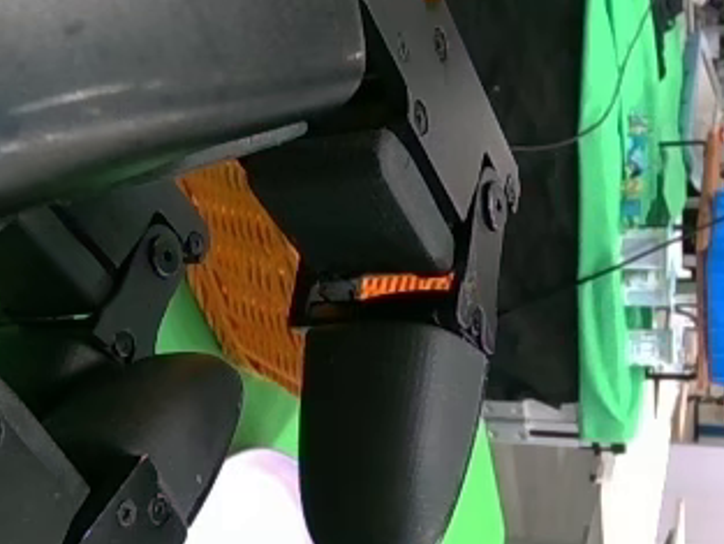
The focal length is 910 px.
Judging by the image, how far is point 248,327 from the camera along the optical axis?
0.45 meters

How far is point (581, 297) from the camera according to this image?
1.12m

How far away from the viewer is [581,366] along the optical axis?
3.819 feet

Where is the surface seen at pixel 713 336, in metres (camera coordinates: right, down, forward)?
(0.464, 0.086, 1.183)

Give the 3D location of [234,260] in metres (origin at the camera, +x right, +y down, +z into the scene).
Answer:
(-0.059, -0.005, 0.426)

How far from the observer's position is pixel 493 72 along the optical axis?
997 mm

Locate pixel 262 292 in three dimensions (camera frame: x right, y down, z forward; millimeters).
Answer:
(-46, 10, 428)

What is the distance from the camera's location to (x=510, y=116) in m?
1.02

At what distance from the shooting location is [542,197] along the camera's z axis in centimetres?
107.8

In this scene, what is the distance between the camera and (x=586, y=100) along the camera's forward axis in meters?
0.98

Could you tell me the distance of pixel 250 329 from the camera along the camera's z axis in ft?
1.48

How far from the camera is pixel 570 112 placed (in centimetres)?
99.4
